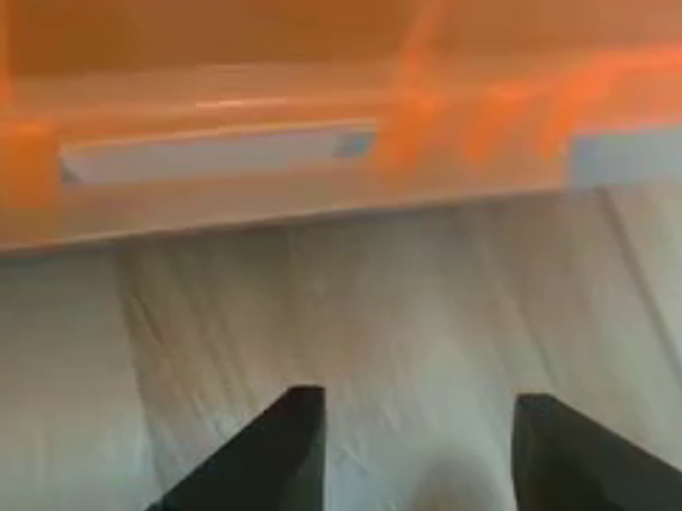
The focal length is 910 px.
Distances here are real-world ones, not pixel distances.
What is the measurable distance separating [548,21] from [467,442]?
0.056 metres

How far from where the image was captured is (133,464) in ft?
0.338

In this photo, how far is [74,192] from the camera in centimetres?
8.3

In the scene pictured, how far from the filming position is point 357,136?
0.293 feet

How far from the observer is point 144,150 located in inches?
3.18

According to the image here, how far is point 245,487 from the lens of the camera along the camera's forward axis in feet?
0.257

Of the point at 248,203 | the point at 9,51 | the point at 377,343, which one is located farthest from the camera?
the point at 377,343

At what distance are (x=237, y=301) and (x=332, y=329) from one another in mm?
13

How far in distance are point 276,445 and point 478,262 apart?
0.053 m

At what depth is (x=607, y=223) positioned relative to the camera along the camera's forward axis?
14.2cm

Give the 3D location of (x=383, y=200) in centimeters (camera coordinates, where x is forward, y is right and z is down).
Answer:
(10.2, 0.5, -0.6)

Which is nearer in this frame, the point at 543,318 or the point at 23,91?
the point at 23,91

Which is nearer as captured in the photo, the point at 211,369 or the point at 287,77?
the point at 287,77

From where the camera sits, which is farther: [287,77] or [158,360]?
[158,360]

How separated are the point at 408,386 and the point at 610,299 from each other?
37mm

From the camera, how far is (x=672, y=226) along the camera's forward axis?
0.479 feet

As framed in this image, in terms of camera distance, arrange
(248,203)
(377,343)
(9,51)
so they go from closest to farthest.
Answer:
(9,51) < (248,203) < (377,343)

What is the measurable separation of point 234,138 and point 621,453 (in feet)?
0.154

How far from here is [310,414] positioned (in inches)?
3.85

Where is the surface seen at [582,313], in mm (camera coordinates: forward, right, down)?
(133, 35, 8)

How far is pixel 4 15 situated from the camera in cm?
6.6

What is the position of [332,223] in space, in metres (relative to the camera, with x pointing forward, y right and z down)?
(0.125, -0.001, -0.004)

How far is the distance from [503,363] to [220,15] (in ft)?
0.229
